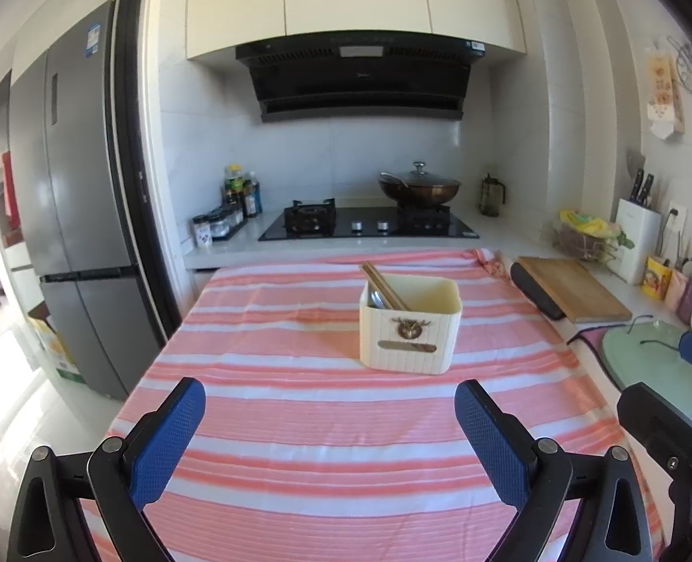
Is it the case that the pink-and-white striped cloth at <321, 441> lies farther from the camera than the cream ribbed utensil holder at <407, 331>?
nope
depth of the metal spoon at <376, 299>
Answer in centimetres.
52.3 centimetres
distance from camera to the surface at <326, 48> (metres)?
0.826 metres
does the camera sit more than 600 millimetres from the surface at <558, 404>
nope
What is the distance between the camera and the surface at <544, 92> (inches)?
28.0 inches
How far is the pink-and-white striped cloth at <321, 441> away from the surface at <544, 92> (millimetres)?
1189 millimetres
